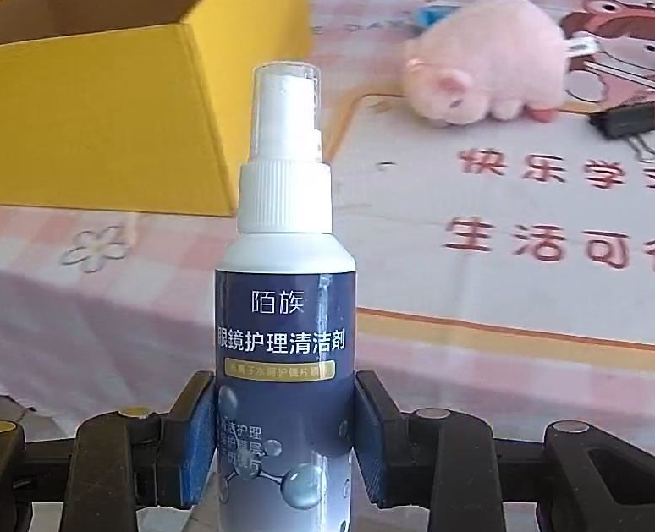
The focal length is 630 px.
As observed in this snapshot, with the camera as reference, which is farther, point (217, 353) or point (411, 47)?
point (411, 47)

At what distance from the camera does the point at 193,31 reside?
0.269m

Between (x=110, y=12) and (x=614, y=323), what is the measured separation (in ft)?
1.498

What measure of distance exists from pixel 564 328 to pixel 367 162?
158mm

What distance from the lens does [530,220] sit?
1.068 feet

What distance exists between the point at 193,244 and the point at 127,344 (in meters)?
0.067

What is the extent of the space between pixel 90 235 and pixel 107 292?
5.1 centimetres

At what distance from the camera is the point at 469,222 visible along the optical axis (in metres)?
0.329

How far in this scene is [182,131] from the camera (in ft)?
1.015

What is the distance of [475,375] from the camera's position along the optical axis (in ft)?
0.865

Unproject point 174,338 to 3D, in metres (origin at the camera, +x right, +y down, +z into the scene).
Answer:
(-0.077, 0.037, 0.314)

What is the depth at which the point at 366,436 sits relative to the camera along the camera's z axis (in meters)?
0.111

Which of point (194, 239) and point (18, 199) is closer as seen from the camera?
point (194, 239)

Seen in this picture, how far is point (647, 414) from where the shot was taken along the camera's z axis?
0.785 ft

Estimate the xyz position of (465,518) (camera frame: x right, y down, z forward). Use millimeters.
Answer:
(16, 29, 68)

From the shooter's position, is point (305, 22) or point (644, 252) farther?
point (305, 22)

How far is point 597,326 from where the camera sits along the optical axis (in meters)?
0.273

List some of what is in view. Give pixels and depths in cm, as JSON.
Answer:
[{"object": "spray bottle", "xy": [285, 351], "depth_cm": 12.3}]
